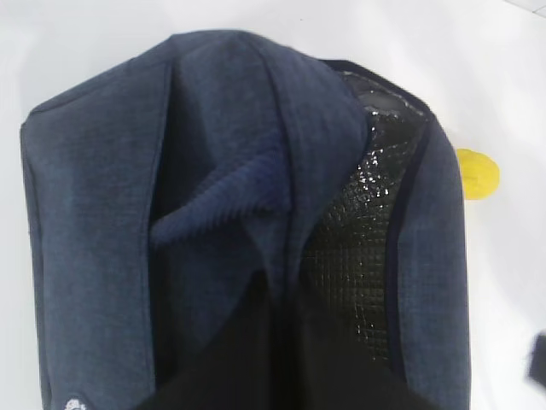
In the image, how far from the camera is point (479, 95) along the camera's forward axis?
32.5 centimetres

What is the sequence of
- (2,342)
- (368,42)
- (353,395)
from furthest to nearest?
(368,42) > (2,342) > (353,395)

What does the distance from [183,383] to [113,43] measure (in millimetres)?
199

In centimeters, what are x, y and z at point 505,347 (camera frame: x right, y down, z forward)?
(16.8, 11.3, 31.0)

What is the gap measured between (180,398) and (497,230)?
31.3cm

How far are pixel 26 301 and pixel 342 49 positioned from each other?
0.753 ft

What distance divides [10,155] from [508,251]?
1.085 ft

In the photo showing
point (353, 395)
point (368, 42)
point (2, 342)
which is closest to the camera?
point (353, 395)

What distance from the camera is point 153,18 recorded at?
0.752ft

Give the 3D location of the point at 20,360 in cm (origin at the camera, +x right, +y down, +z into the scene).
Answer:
(-11.3, 7.4, 18.7)

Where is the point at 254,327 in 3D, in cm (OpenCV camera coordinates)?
(-0.4, 2.8, 8.6)

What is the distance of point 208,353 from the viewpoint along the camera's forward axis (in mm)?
78

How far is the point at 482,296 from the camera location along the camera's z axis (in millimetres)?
306

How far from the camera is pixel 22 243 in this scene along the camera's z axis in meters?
0.19

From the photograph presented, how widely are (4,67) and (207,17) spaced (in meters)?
0.11

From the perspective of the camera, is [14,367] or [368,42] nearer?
[14,367]

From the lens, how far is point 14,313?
7.45 inches

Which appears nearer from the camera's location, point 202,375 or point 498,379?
point 202,375

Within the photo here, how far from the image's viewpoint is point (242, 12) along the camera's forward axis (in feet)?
0.82

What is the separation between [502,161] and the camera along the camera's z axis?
1.077ft

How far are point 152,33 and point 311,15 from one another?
0.10 m

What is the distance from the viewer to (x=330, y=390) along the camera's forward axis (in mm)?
65

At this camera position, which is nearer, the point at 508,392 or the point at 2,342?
the point at 2,342
